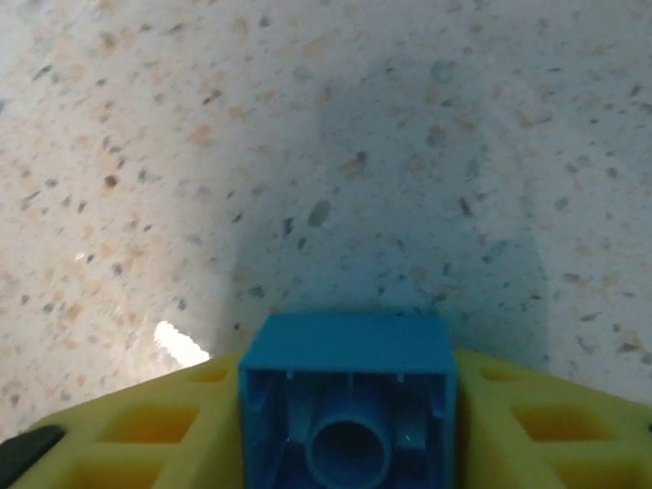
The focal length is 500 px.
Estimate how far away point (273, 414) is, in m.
0.081
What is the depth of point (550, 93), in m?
0.086
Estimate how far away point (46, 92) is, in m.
0.095
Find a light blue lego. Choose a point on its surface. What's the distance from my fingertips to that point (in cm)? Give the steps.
Where the fingertips would meet: at (351, 373), depth ~ 9.3 cm
Light blue lego: at (348, 394), depth ~ 7.8 cm
Ahead = object depth - fingertip depth = 7.8 - 9.3 = -1.5 cm
Right of the fingertips ~ -0.1 cm
Down from the fingertips ~ -0.2 cm
Total distance = sqrt(ahead**2 + right**2 + down**2) = sqrt((-1.5)**2 + (-0.1)**2 + (-0.2)**2) = 1.5 cm
